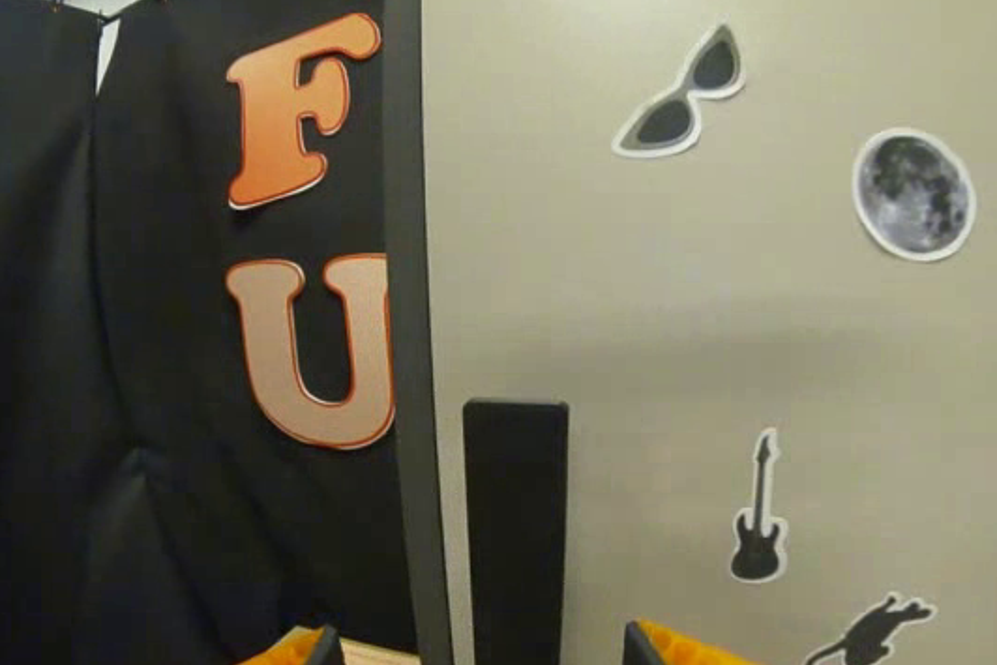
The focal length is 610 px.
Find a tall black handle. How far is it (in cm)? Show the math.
Position in the image: (514, 561)
Endpoints: (469, 562), (565, 562)
Apparent span = 565 - 469 = 96 px
Real span: about 3.1 cm
Depth = focal length * real span / apparent span = 610 * 3.1 / 96 = 19.7 cm
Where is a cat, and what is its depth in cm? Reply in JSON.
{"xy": [870, 634], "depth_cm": 17.1}
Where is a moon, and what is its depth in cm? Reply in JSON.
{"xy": [913, 193], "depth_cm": 13.9}
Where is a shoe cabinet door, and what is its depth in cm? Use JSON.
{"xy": [819, 319], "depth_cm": 15.7}
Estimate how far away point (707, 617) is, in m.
0.187
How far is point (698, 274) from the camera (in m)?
0.164
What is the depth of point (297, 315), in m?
0.786
